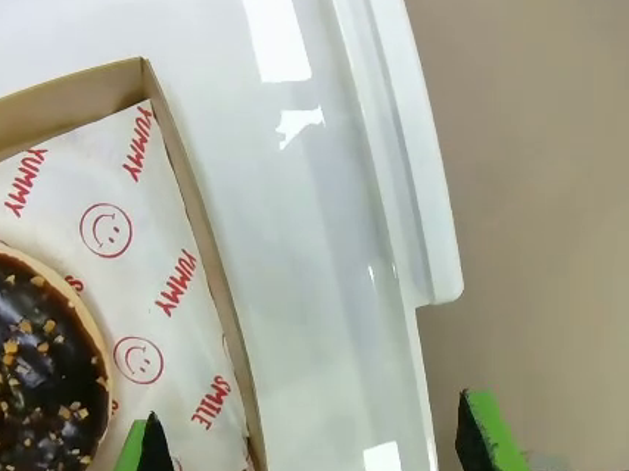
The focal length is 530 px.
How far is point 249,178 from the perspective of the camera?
0.524ft

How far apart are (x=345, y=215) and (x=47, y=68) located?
103 millimetres

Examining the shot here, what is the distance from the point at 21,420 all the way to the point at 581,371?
0.211 metres

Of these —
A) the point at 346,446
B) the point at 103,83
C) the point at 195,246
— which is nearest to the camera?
the point at 103,83

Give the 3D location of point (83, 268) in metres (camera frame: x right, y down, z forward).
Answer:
(-0.073, 0.010, 0.159)

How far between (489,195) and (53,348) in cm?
14.8

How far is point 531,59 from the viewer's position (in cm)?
16.7

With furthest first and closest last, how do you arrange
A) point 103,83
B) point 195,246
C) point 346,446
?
point 346,446 → point 195,246 → point 103,83

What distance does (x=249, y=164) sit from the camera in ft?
0.519

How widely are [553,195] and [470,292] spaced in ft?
0.152

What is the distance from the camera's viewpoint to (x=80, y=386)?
143 mm

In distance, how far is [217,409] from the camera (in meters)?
0.173

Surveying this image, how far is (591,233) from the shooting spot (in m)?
0.186

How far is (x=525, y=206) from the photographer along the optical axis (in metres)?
0.180

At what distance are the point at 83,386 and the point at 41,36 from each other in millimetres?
107

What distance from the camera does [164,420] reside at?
172 millimetres

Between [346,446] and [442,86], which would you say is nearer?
[442,86]

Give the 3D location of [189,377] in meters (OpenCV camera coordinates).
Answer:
(-0.041, 0.047, 0.170)

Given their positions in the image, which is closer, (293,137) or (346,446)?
(293,137)

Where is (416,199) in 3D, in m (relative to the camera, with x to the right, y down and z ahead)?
(0.028, -0.010, 0.146)

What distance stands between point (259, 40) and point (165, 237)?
0.216 feet

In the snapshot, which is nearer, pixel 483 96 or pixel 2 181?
pixel 2 181

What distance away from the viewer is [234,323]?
0.169 metres
